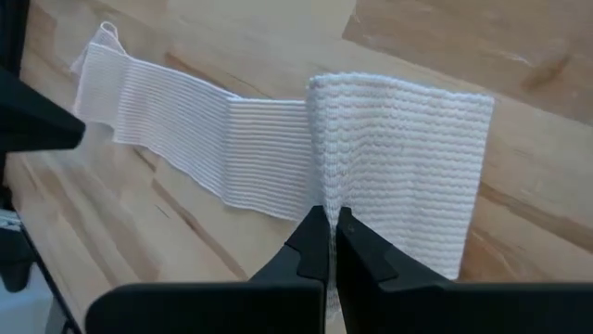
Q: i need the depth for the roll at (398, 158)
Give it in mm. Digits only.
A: 123
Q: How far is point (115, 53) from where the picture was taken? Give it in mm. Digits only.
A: 294
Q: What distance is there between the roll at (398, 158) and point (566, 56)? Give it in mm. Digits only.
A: 77
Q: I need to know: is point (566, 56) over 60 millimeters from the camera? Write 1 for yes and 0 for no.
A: 1
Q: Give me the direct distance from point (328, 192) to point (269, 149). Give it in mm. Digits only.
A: 103
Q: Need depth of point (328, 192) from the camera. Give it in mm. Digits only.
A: 102
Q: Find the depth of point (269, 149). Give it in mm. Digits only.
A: 199
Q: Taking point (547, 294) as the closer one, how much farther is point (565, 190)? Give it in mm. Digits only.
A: 84
